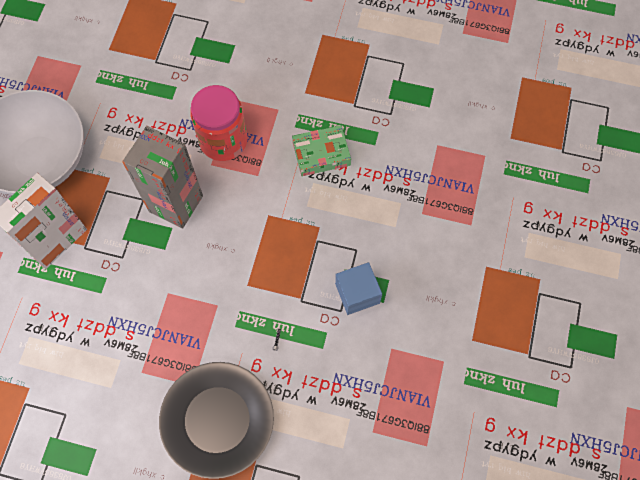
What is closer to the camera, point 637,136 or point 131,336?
point 131,336

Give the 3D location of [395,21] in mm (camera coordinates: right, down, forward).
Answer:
(143, -413, 1492)

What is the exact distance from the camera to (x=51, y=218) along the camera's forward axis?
1230 mm

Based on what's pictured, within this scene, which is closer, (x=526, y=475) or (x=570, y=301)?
(x=526, y=475)

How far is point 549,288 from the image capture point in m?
1.306

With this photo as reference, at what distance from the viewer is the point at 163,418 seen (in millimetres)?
1219

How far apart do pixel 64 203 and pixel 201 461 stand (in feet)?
1.483

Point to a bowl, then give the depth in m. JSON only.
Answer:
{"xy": [37, 139], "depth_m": 1.401}

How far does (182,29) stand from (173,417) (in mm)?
723

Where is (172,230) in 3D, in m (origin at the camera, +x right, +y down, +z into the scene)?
(-0.251, -0.016, 1.344)

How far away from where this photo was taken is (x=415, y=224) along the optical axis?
4.418ft

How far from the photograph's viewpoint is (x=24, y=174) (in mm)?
1377

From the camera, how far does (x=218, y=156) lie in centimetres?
136.7

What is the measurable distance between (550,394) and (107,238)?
0.771 m

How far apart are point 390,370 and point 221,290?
306mm

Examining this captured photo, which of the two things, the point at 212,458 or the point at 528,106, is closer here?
the point at 212,458

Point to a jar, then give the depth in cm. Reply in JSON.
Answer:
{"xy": [219, 122], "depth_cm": 127.7}

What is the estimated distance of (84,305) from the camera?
1298 mm

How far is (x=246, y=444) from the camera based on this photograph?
1.210m
